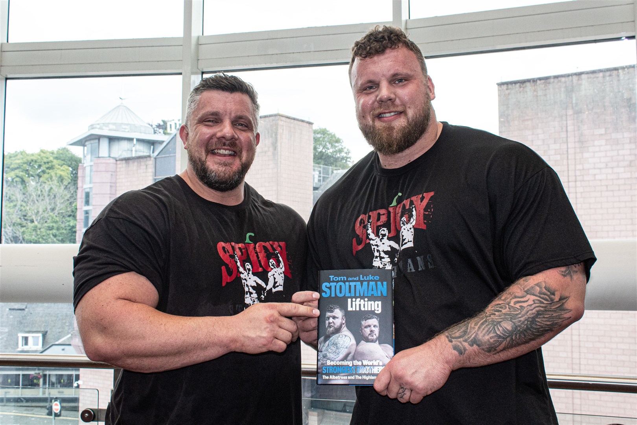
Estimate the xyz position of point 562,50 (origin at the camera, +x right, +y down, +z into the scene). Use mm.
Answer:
(1817, -1203, 3777)

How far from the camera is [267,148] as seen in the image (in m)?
4.36

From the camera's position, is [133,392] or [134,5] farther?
[134,5]

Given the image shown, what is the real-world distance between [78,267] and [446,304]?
57.5 inches

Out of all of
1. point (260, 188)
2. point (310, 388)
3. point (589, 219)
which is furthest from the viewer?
point (260, 188)

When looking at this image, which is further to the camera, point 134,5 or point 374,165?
point 134,5

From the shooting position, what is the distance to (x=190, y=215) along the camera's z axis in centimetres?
230

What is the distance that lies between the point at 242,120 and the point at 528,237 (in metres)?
1.45

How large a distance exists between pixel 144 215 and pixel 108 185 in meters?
2.59

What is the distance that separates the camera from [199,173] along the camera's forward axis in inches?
96.2

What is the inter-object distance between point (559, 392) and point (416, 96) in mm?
2673

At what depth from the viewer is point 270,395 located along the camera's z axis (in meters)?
2.26

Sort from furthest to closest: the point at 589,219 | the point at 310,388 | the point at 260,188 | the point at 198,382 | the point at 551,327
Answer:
the point at 260,188
the point at 589,219
the point at 310,388
the point at 198,382
the point at 551,327

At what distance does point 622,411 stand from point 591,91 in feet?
7.35

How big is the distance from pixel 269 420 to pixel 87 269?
1.01 metres

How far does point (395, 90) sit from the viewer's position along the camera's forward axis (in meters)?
2.22

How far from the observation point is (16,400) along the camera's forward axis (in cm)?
266

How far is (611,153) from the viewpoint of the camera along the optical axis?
3635mm

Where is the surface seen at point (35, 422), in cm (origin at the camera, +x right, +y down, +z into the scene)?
(-144, 107, 259)

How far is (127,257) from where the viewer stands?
79.4 inches

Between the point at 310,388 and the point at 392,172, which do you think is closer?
the point at 392,172

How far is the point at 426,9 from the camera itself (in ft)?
13.2

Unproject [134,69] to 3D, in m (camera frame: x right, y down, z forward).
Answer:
(-1.55, -1.21, 4.28)
